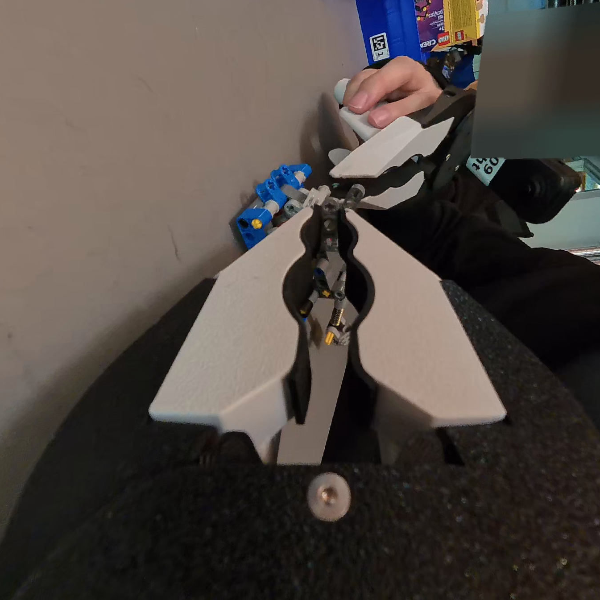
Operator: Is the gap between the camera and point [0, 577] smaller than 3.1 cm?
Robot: No
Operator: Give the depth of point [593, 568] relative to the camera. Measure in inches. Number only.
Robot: 1.8
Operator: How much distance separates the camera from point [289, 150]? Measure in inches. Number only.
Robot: 9.3
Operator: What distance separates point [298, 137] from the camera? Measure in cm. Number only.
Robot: 24.9
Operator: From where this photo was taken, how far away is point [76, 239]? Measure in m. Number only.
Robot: 0.108
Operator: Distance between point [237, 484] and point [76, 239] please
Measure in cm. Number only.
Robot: 8.8
